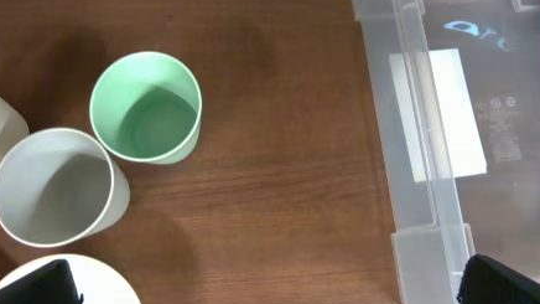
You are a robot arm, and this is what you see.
1. To find the green cup at x=145, y=109 in a copy of this photo flipped top-to-bottom, should you look on the right or left?
left
2. To set a cup at the far right of the pair in the image, next to which object should it go, the grey cup at x=58, y=186 or the green cup at x=145, y=109?
the green cup
3. Someone facing the camera is told to glance toward the grey cup at x=58, y=186. With 12 o'clock straight ahead, should they glance nearer 3 o'clock or 9 o'clock?
3 o'clock
